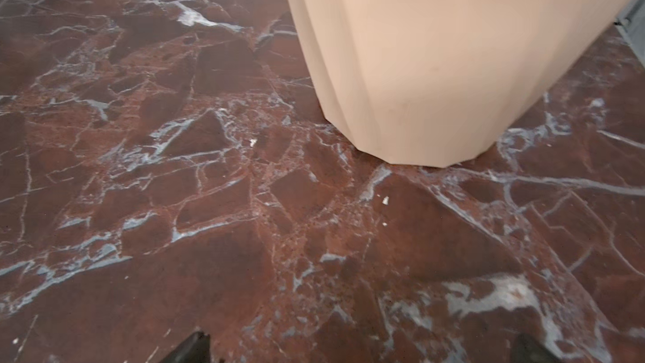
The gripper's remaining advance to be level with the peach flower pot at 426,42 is 0.067 m.
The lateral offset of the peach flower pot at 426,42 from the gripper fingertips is 0.026 m to the right.
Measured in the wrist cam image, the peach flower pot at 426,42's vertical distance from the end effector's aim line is 0.078 m up.
